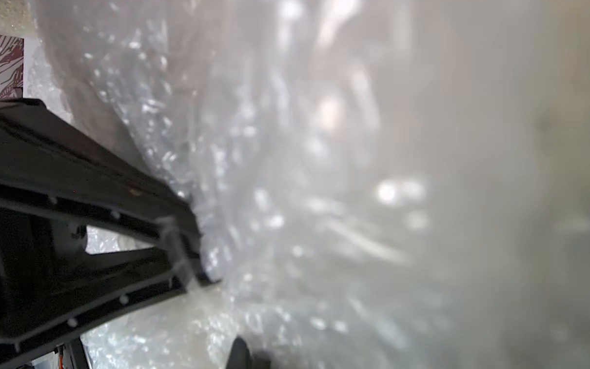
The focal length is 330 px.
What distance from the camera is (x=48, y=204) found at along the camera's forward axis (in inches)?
2.99

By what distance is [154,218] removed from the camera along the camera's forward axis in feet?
0.289

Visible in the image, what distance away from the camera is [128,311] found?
88 mm

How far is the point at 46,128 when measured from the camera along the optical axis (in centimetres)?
8.1
